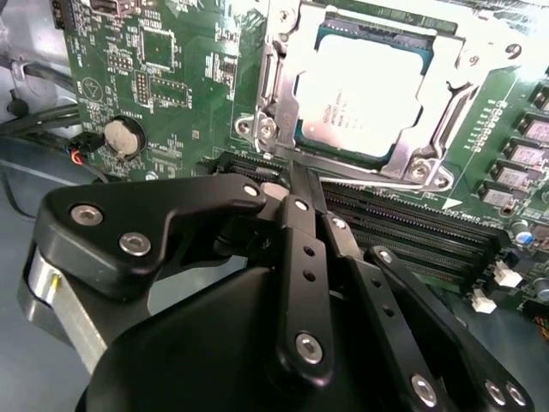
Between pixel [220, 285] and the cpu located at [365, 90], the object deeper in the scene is the cpu located at [365, 90].
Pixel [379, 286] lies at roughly 9.6 cm from the camera.
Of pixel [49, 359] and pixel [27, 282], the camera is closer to pixel [27, 282].
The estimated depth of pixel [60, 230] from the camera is 6.7 cm.
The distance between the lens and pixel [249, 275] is 8.6 cm.
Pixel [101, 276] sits 6.7 cm from the camera.
